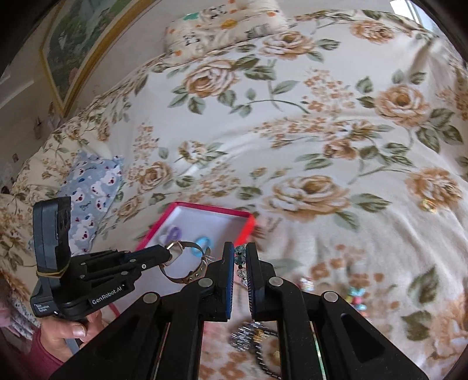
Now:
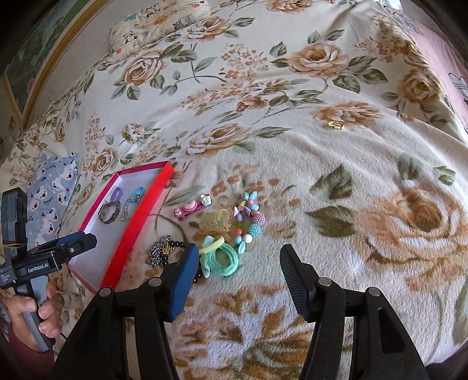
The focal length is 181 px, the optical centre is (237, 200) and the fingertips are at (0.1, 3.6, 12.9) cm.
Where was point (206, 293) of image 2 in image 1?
out of view
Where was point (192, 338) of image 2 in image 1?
out of view
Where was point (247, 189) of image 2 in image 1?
[351, 281]
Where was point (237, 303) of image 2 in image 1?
out of view
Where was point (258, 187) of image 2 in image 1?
[363, 281]
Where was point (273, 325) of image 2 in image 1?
out of view
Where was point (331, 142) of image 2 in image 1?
[427, 233]
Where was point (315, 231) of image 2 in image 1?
[404, 335]
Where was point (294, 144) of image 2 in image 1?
[397, 229]
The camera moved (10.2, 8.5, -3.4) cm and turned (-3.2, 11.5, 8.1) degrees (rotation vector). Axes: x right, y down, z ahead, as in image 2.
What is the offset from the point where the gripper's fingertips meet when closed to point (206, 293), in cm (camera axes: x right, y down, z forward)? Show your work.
Same point in image 1: out of view, so can't triangulate
Estimated depth ≈ 15.4 cm
Right of the camera ≈ -2.9 cm
Down from the camera ≈ 8.8 cm
From the fingertips = (right, down, depth) - fingertips = (-2.9, 8.8, 15.4) - (0.1, 3.6, 12.9) = (-3.0, 5.2, 2.5) cm
Between the fingers? no
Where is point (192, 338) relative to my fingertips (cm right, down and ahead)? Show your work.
Same point in image 1: out of view, so can't triangulate
Estimated depth ≈ 12.4 cm
Right of the camera ≈ -4.0 cm
Down from the camera ≈ 12.4 cm
From the fingertips = (right, down, depth) - fingertips = (-4.0, 12.4, 12.4) - (0.1, 3.6, 12.9) = (-4.1, 8.8, -0.5) cm
Between the fingers? no
